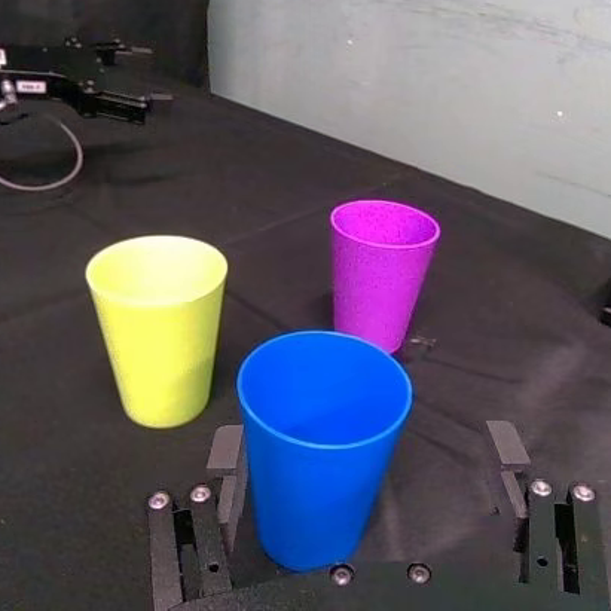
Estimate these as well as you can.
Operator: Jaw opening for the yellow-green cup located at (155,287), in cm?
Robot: 5.2 centimeters
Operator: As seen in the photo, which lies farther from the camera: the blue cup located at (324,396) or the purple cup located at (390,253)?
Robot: the purple cup
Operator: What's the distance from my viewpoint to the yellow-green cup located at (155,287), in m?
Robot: 0.303 meters
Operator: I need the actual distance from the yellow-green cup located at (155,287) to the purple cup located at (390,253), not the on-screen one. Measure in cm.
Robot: 12.5 centimeters
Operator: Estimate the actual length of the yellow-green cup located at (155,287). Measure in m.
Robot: 0.095 meters
